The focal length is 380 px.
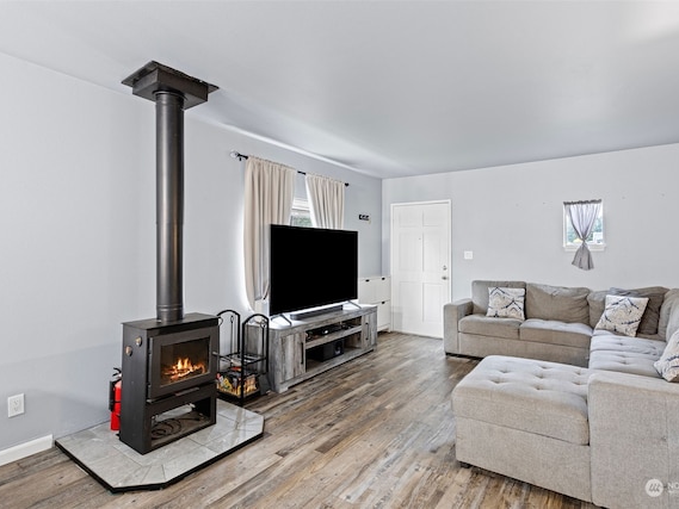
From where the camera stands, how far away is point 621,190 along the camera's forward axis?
4.33 meters

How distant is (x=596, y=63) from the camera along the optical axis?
235 centimetres

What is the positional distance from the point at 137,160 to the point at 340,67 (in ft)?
5.76

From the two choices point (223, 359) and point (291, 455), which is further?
point (223, 359)

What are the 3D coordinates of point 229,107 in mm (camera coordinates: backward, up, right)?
(-3173, 1217, -905)

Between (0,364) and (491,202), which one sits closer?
(0,364)

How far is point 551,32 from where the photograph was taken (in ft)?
6.63

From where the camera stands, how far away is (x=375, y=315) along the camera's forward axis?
4936 mm

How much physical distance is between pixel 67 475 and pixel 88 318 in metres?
0.99

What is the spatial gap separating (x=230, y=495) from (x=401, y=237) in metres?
4.53

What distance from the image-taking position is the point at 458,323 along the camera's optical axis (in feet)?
15.0

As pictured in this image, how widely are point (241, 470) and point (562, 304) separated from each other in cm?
390

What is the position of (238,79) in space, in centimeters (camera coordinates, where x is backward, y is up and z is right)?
(-264, 121, -70)

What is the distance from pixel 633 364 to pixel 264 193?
3507mm

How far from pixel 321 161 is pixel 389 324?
2.77 m

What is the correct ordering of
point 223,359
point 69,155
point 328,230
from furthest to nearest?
point 328,230 → point 223,359 → point 69,155

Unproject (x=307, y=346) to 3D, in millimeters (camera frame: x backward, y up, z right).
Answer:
(-3777, -912, -315)

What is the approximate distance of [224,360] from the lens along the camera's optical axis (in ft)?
11.5

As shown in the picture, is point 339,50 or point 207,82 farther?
point 207,82

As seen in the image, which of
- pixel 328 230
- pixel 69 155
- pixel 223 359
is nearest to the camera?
pixel 69 155

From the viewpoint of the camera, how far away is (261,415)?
3.01 m

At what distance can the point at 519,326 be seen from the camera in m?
4.20

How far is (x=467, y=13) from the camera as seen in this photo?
73.3 inches
